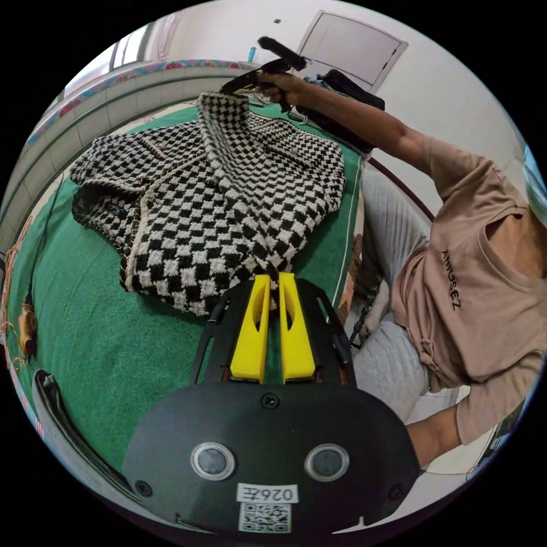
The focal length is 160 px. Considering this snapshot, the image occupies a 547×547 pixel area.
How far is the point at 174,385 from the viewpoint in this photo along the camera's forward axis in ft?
0.458

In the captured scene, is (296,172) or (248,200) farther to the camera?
(296,172)

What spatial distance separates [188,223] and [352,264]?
0.278 m

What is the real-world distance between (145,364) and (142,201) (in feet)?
0.773

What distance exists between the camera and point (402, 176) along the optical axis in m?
1.606

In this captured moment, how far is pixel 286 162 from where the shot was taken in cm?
33.9

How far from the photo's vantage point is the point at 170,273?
14.6 cm

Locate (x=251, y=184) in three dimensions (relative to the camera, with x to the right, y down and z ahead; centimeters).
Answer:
(-4.7, -17.1, 26.3)

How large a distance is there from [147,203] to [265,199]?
0.646 feet

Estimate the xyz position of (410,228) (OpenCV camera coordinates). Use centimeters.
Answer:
(42.2, -15.6, 38.9)

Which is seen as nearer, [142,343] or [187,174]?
[142,343]

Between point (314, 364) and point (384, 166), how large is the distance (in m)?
2.752

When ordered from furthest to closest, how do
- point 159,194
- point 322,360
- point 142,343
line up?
point 159,194 → point 142,343 → point 322,360

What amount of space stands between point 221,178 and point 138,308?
23.9 cm

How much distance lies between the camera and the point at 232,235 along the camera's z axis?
0.204m

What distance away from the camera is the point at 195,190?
0.231 metres

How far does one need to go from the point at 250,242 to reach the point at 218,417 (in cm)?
17.2

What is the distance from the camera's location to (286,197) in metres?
0.251

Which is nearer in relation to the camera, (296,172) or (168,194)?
(168,194)

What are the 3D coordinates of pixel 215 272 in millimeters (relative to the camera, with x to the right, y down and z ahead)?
(-64, -6, 160)

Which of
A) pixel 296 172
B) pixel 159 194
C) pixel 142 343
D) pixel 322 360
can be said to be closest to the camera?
pixel 322 360

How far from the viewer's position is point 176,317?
0.170m

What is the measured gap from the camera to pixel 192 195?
22.6 cm
